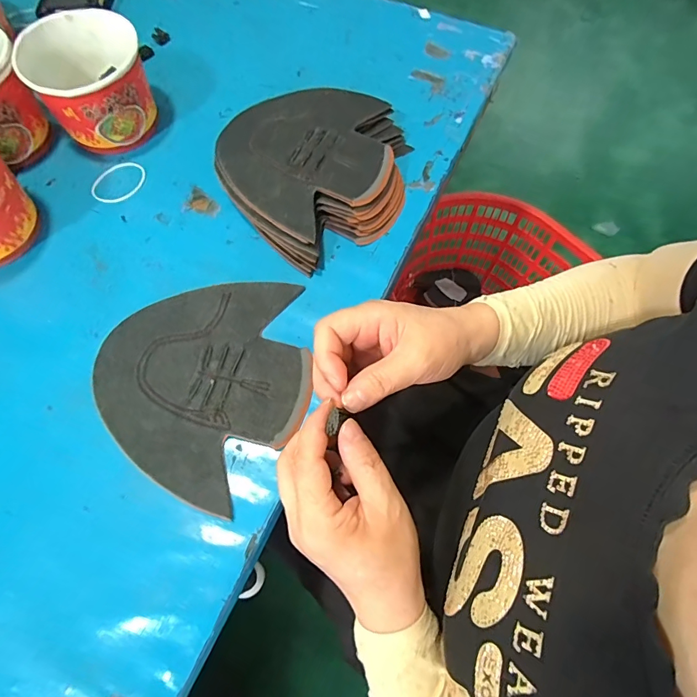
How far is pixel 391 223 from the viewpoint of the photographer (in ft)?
1.391

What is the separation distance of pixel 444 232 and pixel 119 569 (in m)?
1.088

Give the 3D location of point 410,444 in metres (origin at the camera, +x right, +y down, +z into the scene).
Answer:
(0.069, 0.106, 0.461)

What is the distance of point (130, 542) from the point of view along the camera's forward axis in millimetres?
306

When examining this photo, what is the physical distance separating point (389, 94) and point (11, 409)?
515mm

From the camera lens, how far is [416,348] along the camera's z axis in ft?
0.866

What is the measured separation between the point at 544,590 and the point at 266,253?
0.342 metres

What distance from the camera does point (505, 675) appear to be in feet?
0.631

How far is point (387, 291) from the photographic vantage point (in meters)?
0.400

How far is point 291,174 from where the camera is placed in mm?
408

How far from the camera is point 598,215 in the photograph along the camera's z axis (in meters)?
1.537

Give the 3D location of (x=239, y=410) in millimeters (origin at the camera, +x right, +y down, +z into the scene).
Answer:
(-88, 50, 339)

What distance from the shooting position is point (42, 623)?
0.287m

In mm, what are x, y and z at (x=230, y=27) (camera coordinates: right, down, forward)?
(-159, -432, 560)

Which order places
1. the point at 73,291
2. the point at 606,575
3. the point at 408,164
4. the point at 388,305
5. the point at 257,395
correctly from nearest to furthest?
the point at 606,575 → the point at 388,305 → the point at 257,395 → the point at 73,291 → the point at 408,164

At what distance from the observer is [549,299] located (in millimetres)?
323

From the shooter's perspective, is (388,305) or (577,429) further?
(388,305)

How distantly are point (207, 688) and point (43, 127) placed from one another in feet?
3.405

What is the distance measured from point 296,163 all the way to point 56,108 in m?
0.241

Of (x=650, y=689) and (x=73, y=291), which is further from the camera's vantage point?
(x=73, y=291)

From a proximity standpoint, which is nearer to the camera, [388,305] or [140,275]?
[388,305]

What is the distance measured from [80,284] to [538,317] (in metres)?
0.407

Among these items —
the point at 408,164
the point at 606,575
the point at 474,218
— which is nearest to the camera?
the point at 606,575
